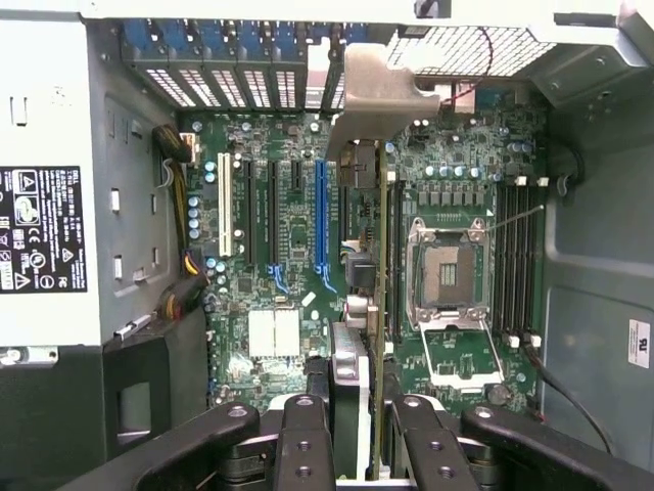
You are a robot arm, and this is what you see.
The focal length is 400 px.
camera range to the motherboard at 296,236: 36 centimeters
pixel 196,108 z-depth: 34 centimeters
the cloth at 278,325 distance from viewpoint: No cloth in view
